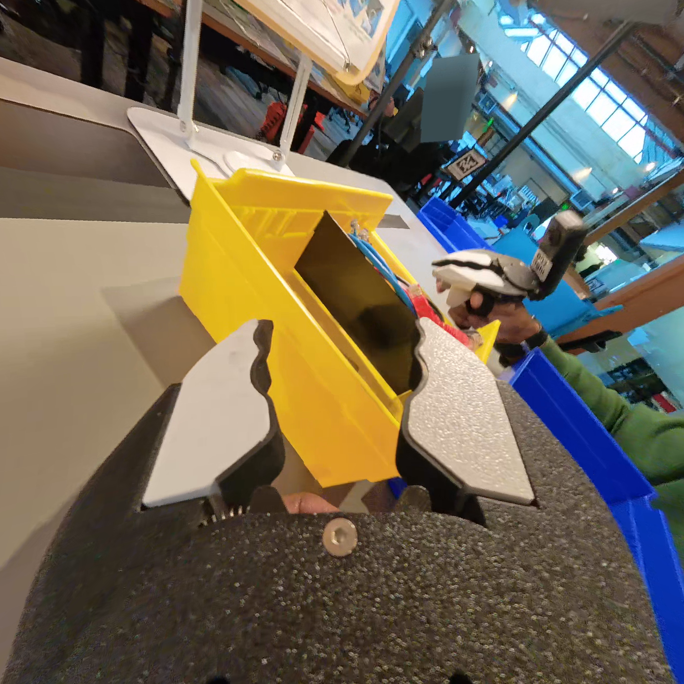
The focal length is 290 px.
Query: how far away is point (547, 489) from the camera in this shot
Result: 2.4in
Query: Tell me the distance between the camera and the blue bin at (577, 436).
Result: 14.5in
Query: Which one is deeper in the image, point (315, 1) or point (504, 63)?
Result: Point (504, 63)
Query: Check whether point (191, 222) lies at a greater depth than point (155, 66). Return a boolean.
Result: False
